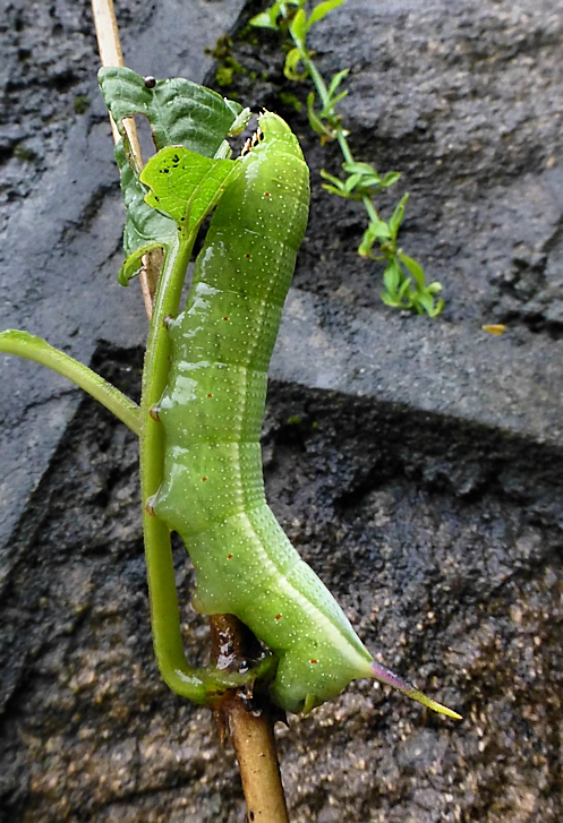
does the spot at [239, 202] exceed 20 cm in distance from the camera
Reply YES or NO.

NO.

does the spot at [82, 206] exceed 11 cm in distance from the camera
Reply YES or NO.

YES.

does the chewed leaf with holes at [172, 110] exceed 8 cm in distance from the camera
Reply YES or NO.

YES.

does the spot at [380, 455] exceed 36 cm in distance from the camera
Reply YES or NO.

NO.

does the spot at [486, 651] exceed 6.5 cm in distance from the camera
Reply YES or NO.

YES.

